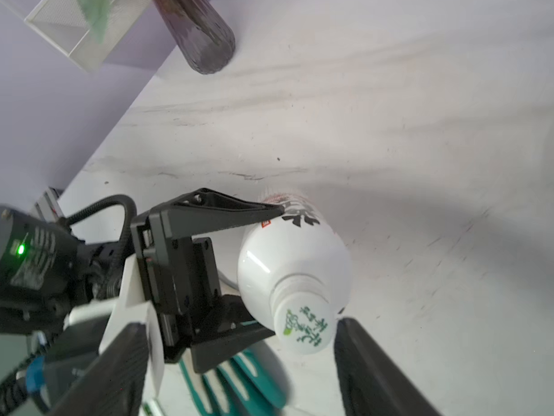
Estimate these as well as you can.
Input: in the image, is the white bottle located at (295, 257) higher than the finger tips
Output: yes
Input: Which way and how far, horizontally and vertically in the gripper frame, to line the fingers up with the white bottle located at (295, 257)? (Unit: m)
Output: right 0.032 m and down 0.037 m
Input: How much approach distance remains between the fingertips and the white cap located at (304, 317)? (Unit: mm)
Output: 36 mm
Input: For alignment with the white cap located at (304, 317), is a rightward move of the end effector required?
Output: yes
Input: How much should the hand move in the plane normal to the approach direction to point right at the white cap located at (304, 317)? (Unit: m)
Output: right 0.031 m and down 0.038 m
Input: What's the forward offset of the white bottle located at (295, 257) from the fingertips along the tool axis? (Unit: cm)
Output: 7.4 cm
